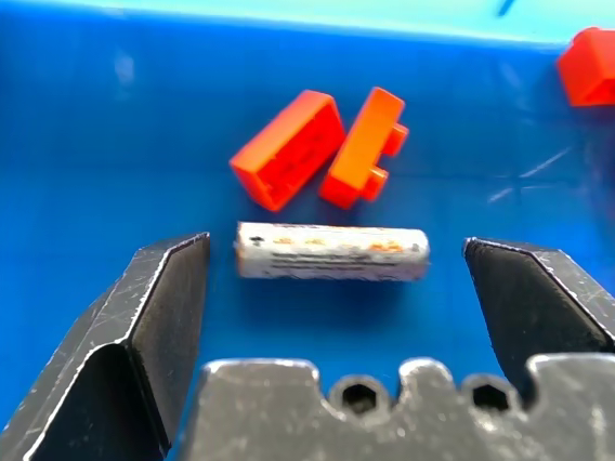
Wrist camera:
Q: How much farther from the viewer is pixel column 424, row 187 than the single grey battery near column 331, row 251?
A: 2.6 centimeters.
Q: Find the distance between pixel column 316, row 153 and the camera.
A: 13.3 centimeters.
Q: Pixel column 558, row 238 from pixel column 239, row 293, distance?
A: 11.3 centimeters.
Q: For the log: distance between the single grey battery near column 331, row 251 and pixel column 275, row 233?
A: 1.7 centimeters.
Q: Report the depth value at pixel column 275, row 233.
A: 12.4 centimeters.
